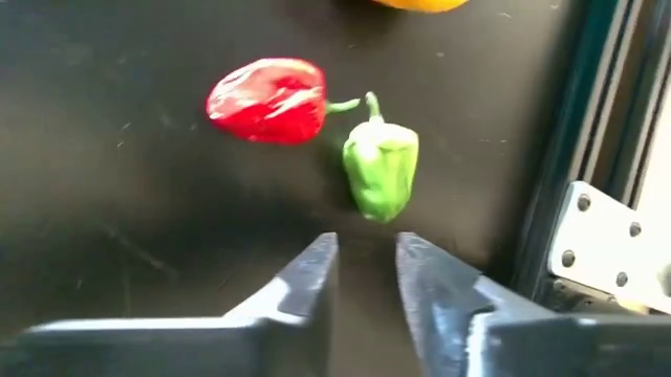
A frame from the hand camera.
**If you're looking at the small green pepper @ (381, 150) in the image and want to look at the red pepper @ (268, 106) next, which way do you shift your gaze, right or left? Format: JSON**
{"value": "left"}

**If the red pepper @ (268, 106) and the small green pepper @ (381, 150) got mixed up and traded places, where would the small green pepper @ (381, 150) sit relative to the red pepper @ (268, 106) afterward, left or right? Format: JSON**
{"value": "left"}

